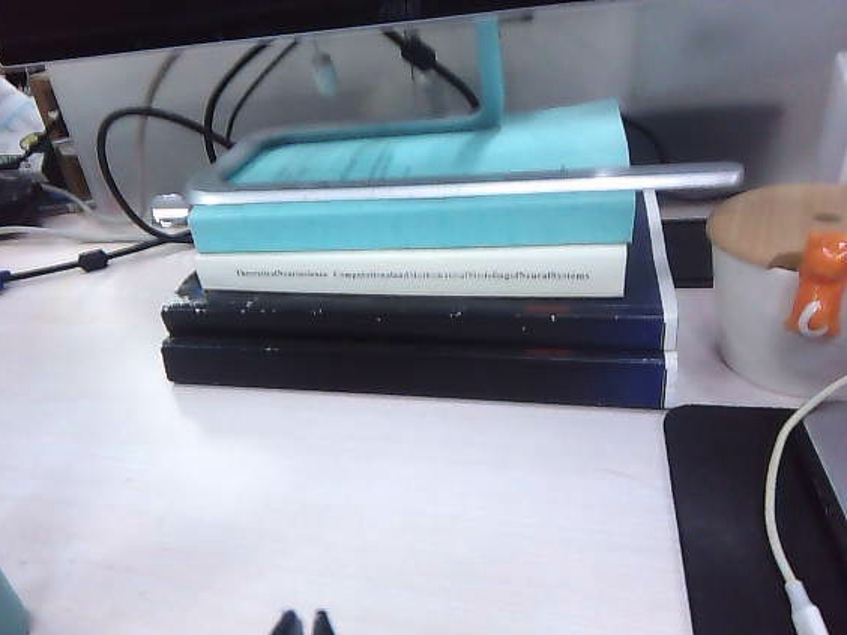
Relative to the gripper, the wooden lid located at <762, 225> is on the right.
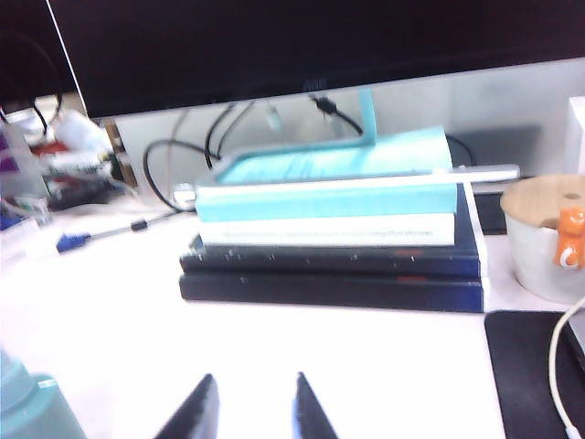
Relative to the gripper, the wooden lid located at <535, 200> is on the right.
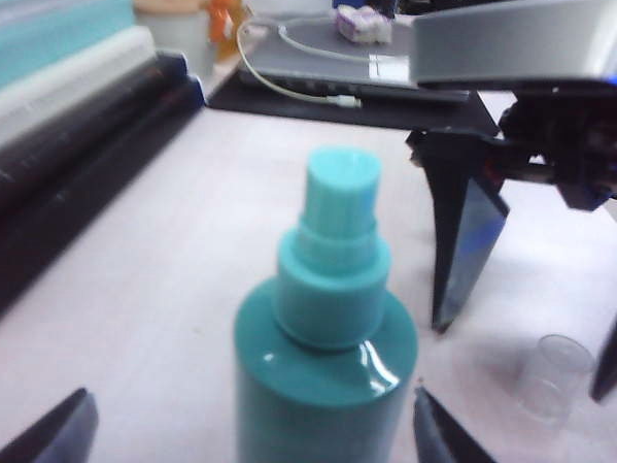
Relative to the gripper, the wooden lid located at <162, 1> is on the left.
